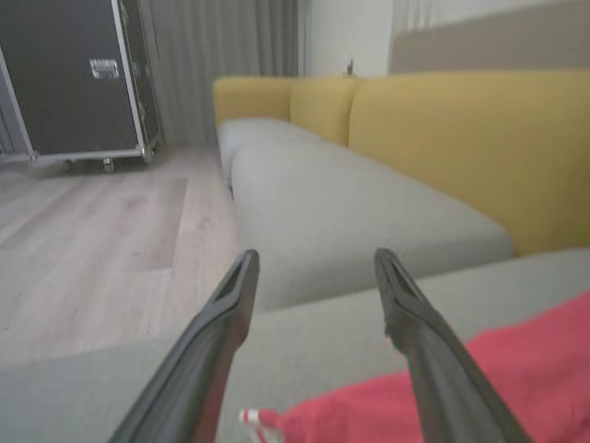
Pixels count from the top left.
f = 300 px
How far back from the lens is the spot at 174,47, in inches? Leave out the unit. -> 119.1
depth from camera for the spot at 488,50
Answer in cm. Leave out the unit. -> 107.1
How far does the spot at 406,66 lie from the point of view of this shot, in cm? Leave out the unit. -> 155.8
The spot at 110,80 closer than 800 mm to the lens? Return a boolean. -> false
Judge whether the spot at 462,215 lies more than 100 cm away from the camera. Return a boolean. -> false
